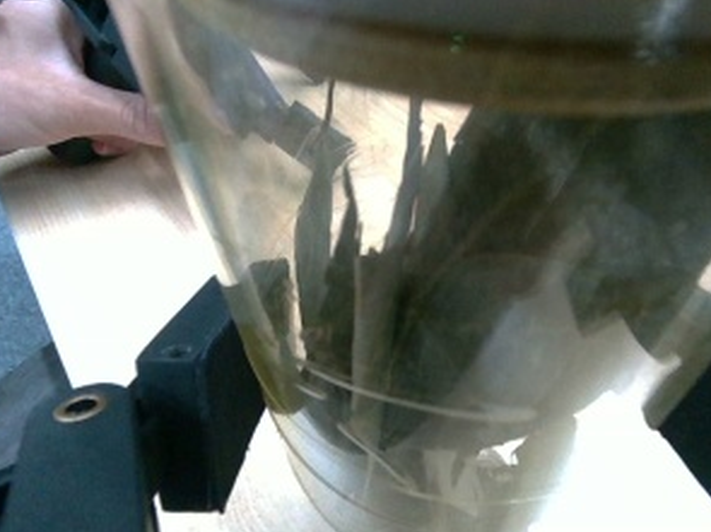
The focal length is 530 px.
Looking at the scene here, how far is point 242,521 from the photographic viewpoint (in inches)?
6.27

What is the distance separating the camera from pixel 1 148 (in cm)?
23.7

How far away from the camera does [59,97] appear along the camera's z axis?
0.228 meters

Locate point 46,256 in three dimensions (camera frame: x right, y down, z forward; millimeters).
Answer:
(-137, -4, 246)

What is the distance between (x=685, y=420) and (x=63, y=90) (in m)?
0.249

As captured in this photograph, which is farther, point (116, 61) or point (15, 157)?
point (15, 157)

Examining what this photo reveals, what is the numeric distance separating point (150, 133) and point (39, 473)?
0.668 ft

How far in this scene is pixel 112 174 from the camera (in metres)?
0.282

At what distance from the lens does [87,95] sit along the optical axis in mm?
230

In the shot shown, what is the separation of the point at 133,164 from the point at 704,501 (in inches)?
11.36

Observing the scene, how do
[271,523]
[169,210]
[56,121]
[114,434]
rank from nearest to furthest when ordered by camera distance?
1. [114,434]
2. [271,523]
3. [56,121]
4. [169,210]

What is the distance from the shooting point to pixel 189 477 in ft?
0.241

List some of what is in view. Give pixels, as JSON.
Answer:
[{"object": "jar", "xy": [471, 215]}]

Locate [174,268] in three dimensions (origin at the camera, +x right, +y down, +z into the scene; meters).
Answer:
(-0.077, 0.001, 0.232)

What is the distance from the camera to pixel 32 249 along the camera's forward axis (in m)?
0.250

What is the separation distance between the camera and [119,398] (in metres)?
0.067

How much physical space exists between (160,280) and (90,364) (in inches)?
1.68

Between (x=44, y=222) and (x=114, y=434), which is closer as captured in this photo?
(x=114, y=434)
